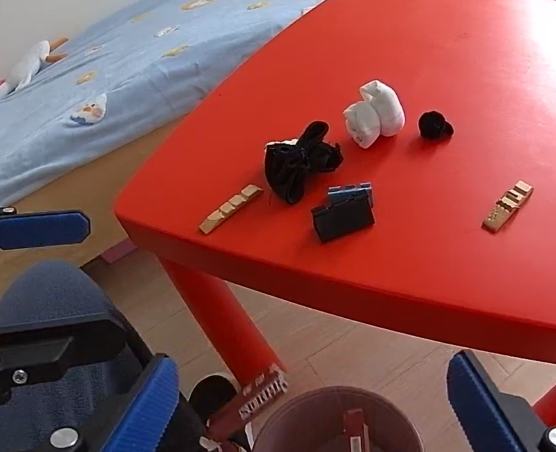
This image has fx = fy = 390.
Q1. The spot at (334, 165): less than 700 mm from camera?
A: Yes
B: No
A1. A

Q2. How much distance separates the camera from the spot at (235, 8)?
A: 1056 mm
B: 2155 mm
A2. A

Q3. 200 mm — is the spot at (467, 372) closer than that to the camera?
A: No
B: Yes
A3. B

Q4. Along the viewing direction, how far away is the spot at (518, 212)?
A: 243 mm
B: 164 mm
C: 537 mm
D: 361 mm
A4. A

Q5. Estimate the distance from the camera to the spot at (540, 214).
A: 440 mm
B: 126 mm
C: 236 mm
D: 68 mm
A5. C

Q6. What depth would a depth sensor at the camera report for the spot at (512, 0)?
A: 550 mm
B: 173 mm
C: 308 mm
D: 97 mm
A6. A

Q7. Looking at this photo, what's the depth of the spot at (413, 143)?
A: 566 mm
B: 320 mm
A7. B

